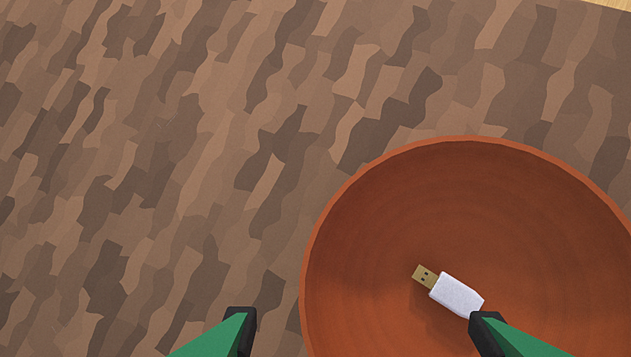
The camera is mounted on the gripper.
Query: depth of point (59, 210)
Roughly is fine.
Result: 29 centimeters or so.
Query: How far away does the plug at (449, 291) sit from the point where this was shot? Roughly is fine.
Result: Roughly 20 centimeters from the viewpoint.
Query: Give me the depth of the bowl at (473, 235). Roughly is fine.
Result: I'd estimate 22 centimeters.
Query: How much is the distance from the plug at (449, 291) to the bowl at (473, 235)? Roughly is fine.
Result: My estimate is 3 centimeters.
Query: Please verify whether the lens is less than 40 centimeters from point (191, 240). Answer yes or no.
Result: yes
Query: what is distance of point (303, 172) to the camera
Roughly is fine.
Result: That's 25 centimeters.
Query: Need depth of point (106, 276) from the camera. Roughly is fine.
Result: Maybe 27 centimeters.
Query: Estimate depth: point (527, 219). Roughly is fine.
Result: Estimated at 21 centimeters.
